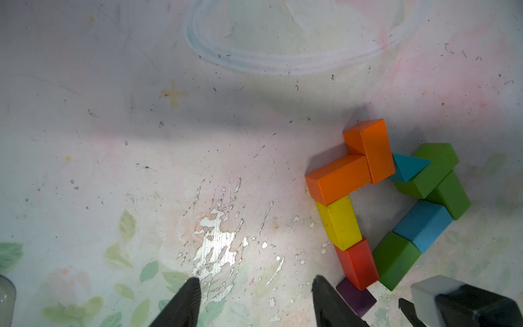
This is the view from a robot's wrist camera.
fingertip plane to the heart	13.2 centimetres
the teal triangle approach depth from the jaw tips	12.6 centimetres
the heart L/R of the jaws	right
